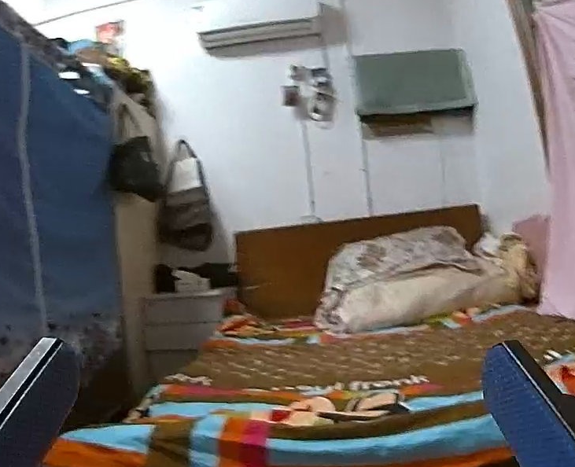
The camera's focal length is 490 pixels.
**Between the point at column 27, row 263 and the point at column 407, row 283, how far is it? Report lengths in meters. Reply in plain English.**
The distance from the point at column 407, row 283 to the point at column 27, row 263 is 1.56m.

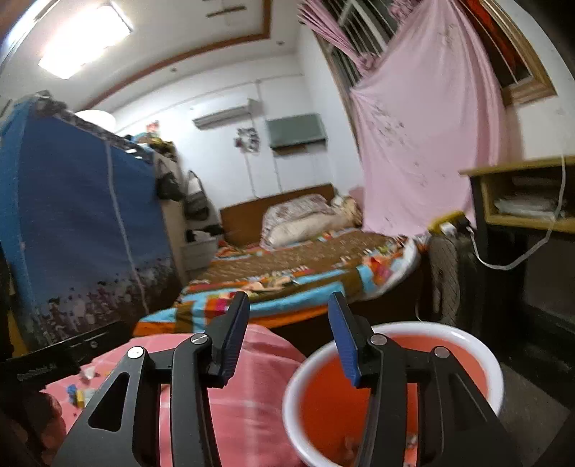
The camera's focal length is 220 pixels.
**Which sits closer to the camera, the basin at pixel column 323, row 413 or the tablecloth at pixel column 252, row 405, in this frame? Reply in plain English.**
Comparing how far the basin at pixel column 323, row 413 and the tablecloth at pixel column 252, row 405 are from the camera, the nearer is the tablecloth.

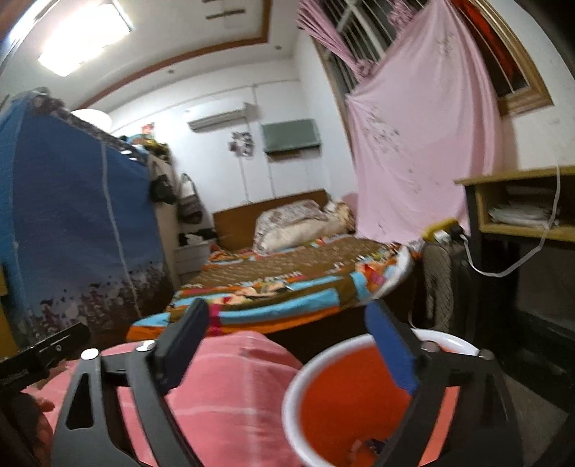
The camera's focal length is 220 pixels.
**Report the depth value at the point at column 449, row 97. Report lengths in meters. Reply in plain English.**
The point at column 449, row 97 sits 0.64m from the camera.

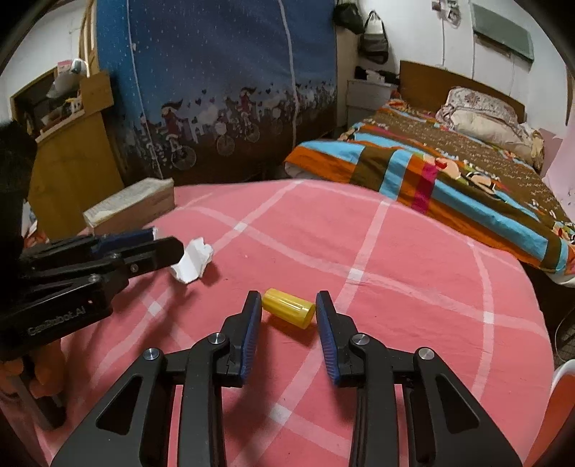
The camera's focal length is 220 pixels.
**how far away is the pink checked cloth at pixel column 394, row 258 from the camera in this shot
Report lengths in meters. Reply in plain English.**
The camera's distance to the pink checked cloth at pixel column 394, row 258 comes out to 0.15m.

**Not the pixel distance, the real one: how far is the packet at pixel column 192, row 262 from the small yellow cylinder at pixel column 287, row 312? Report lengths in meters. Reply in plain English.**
Measured point to point, the packet at pixel column 192, row 262 and the small yellow cylinder at pixel column 287, row 312 are 0.08m apart.

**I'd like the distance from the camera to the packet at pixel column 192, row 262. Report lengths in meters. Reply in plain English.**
The camera is separated from the packet at pixel column 192, row 262 by 0.15m.

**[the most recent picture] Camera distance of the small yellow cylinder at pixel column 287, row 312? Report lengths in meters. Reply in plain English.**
The distance between the lens and the small yellow cylinder at pixel column 287, row 312 is 0.11m.

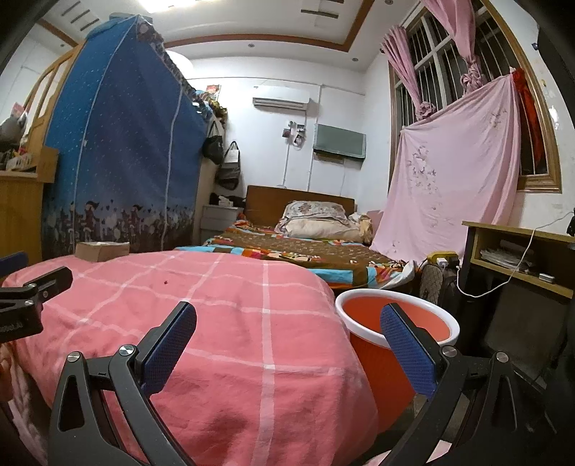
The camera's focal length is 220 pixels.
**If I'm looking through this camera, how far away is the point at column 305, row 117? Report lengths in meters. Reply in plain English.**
The point at column 305, row 117 sits 2.75m from the camera.

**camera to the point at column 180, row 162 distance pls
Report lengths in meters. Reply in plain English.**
The depth of the point at column 180, row 162 is 1.51m.

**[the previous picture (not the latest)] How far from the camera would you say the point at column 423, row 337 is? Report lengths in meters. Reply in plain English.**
Relative to the camera, the point at column 423, row 337 sits at a depth of 0.10m.

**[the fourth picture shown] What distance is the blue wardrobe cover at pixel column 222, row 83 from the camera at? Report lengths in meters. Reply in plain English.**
The distance between the lens and the blue wardrobe cover at pixel column 222, row 83 is 0.67m.

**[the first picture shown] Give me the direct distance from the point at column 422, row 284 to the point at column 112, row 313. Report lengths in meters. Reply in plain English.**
Measured point to point, the point at column 422, row 284 and the point at column 112, row 313 are 1.34m apart.

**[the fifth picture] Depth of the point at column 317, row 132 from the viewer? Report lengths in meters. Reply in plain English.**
Along the camera's viewing axis, the point at column 317, row 132 is 2.71m out.

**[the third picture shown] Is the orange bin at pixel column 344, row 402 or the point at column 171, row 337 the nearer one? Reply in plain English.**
For the orange bin at pixel column 344, row 402 versus the point at column 171, row 337, closer to the camera is the point at column 171, row 337.

